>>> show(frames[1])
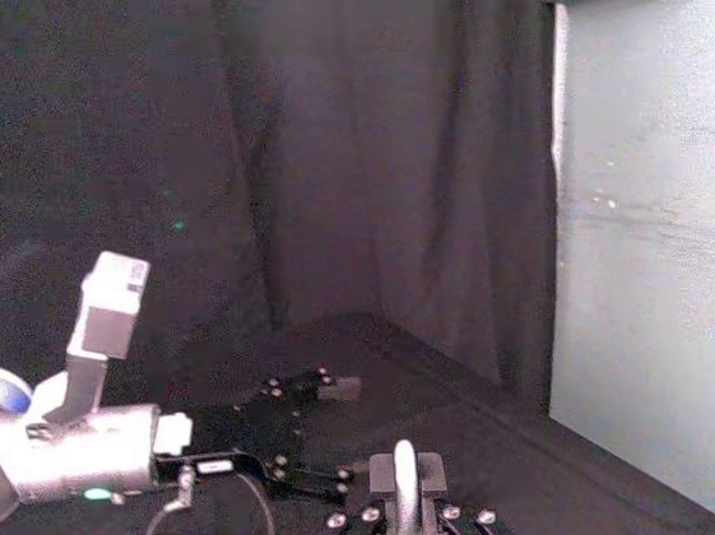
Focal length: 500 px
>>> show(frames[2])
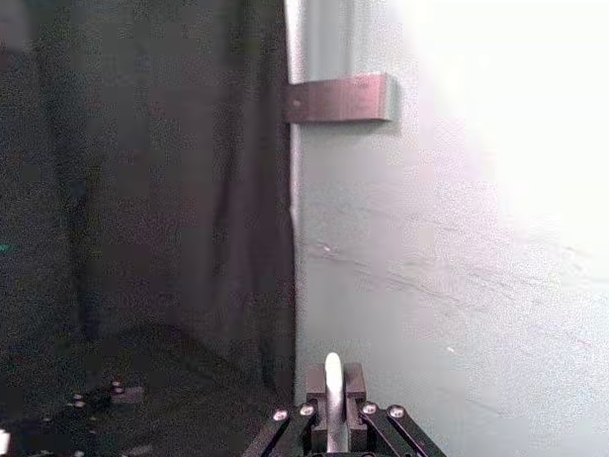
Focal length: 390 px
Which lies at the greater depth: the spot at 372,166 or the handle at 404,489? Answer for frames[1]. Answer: spot at 372,166
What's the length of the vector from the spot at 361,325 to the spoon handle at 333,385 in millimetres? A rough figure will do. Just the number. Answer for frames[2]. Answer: 781
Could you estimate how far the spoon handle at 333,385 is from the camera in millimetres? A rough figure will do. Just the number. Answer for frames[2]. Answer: 149
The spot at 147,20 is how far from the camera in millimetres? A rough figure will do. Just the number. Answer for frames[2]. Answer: 777
